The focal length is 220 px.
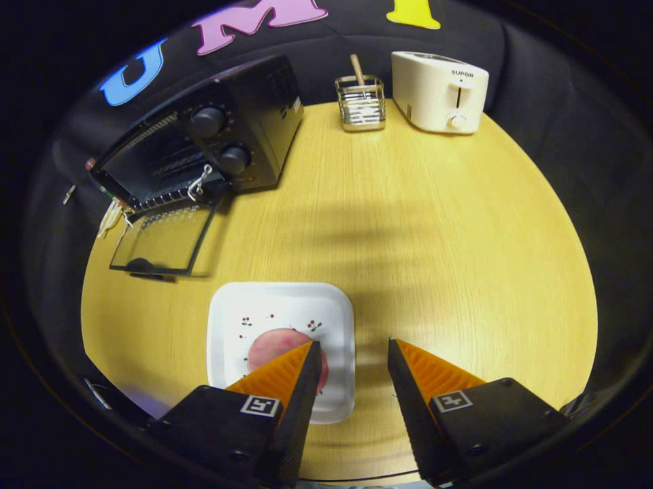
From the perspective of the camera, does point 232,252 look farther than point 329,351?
Yes

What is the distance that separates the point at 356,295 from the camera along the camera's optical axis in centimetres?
20.1

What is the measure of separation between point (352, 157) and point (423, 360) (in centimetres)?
28.0

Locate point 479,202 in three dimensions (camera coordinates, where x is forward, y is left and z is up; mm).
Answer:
(218, -186, 61)

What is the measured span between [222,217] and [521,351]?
410 millimetres

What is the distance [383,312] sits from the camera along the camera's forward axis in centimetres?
18.8

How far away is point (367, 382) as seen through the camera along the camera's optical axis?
0.159 m

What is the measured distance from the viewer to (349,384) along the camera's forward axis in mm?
158

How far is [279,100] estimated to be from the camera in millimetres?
237

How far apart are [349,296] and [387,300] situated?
36 mm

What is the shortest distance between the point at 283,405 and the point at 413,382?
0.214 ft

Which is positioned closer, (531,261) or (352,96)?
(531,261)

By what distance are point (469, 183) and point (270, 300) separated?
0.956 feet

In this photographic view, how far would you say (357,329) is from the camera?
185 millimetres

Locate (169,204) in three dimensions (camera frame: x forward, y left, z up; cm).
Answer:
(28.1, 25.8, 7.3)

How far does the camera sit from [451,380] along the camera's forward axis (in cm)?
7.5

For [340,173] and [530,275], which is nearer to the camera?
[530,275]

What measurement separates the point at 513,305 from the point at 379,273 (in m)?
0.155

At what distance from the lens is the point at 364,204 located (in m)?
0.246

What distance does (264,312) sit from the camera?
207 mm

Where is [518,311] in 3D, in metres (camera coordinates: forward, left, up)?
(0.151, -0.198, -0.082)
